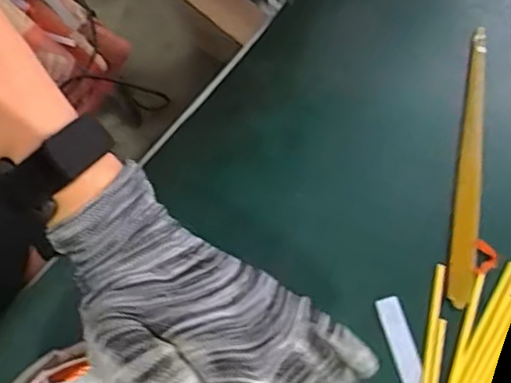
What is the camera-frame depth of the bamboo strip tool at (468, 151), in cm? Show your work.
Edges: (480, 27), (457, 308)
True size across the view ≈ 21.2 cm
Apparent size = √((480 − 457)² + (308 − 27)²) = 282 px
Focal length ≈ 610 px
Depth = focal length × true size / apparent size = 610 × 21.2 / 282 = 45.9 cm
